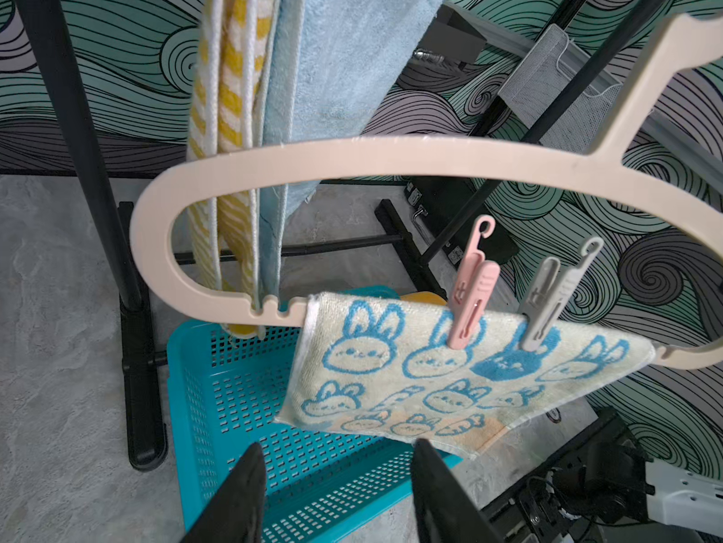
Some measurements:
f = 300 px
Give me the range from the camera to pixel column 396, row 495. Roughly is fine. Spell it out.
three hundred forty-three millimetres

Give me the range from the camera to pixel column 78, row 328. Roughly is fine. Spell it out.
three hundred eighty-two millimetres

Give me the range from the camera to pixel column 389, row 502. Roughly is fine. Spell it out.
three hundred thirty-six millimetres

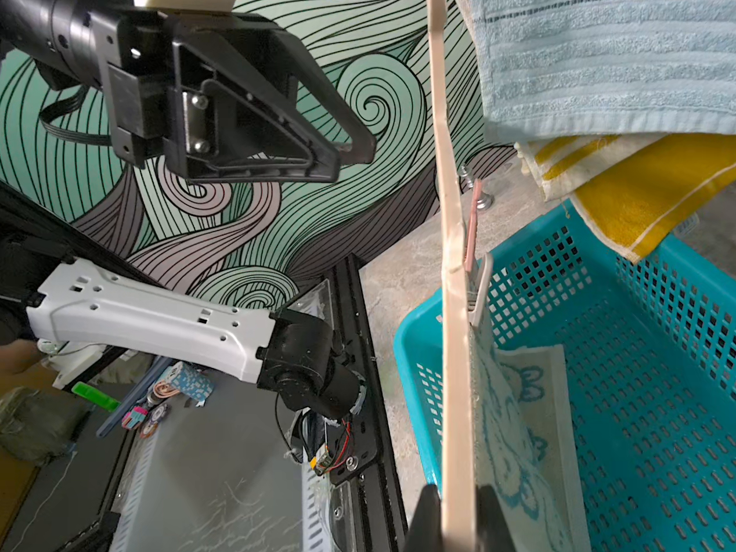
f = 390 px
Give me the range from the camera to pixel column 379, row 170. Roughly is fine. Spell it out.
six hundred ninety-three millimetres

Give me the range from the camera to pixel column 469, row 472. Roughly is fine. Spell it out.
eighty-one millimetres

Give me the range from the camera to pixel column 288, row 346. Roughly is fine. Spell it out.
four hundred fifty-three millimetres

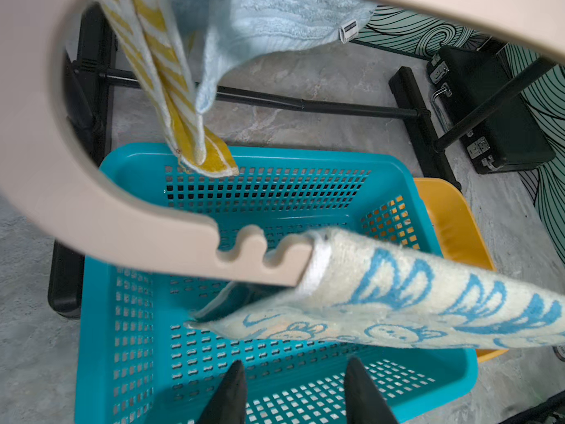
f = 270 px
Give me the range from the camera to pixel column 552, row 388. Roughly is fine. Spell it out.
four hundred thirty-one millimetres

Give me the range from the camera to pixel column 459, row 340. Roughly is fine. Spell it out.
one hundred fifty millimetres

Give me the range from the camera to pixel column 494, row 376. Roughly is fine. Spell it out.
four hundred seven millimetres

